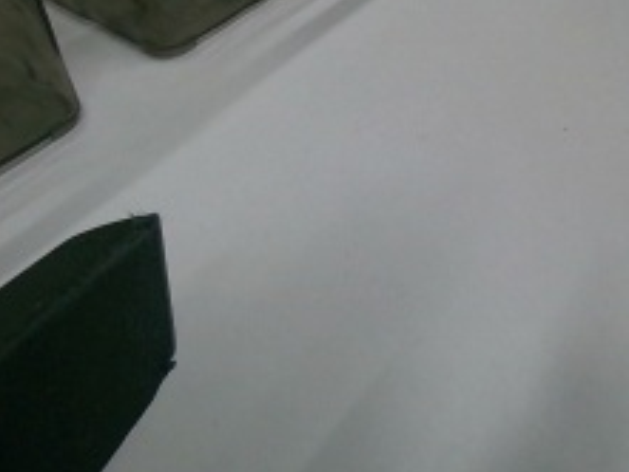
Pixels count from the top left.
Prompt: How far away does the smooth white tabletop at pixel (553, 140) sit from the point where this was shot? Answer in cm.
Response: Maybe 19.1 centimetres.

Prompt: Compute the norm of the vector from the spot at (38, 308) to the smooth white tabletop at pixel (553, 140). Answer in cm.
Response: The distance is about 16.7 centimetres.

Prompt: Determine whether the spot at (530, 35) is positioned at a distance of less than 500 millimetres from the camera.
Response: yes

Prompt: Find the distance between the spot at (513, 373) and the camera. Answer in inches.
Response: About 5.7 inches.

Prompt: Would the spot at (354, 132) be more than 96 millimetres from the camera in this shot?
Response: yes

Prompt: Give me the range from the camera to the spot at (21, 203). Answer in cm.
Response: Approximately 18.4 centimetres.

